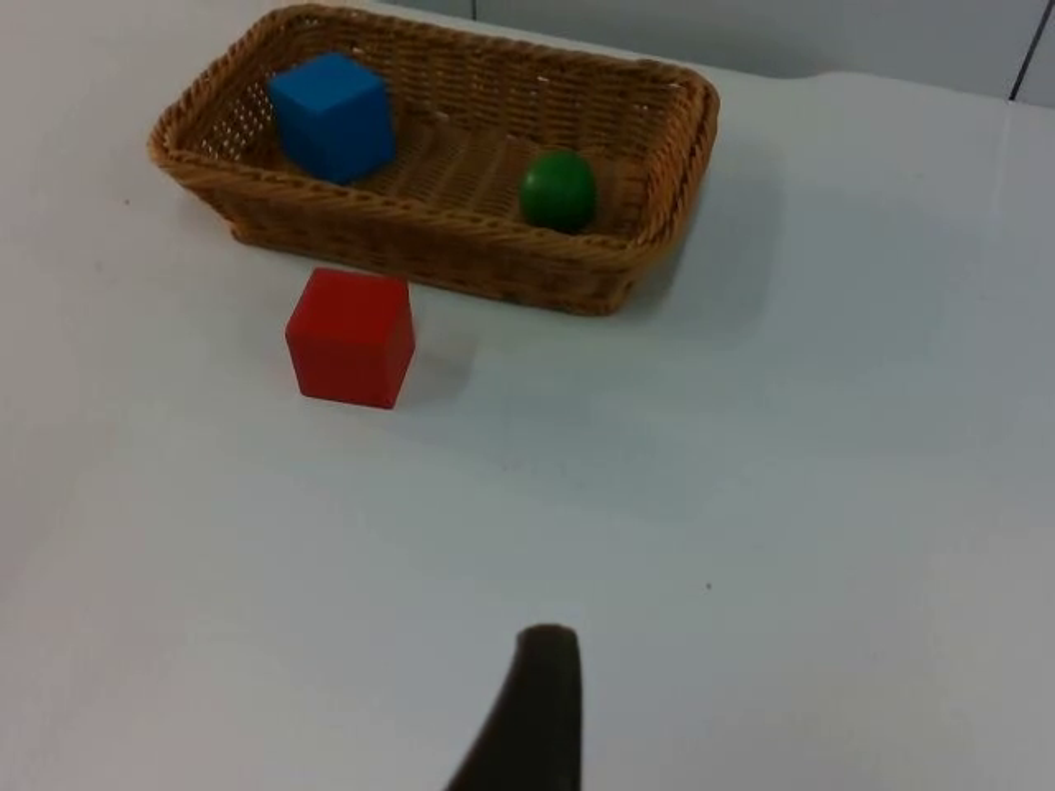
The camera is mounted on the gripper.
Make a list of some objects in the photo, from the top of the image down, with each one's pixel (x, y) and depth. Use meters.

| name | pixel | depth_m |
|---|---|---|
| brown wicker basket | [472, 111] | 0.652 |
| blue cube | [332, 112] | 0.575 |
| green ball | [557, 191] | 0.554 |
| red cube | [350, 336] | 0.481 |

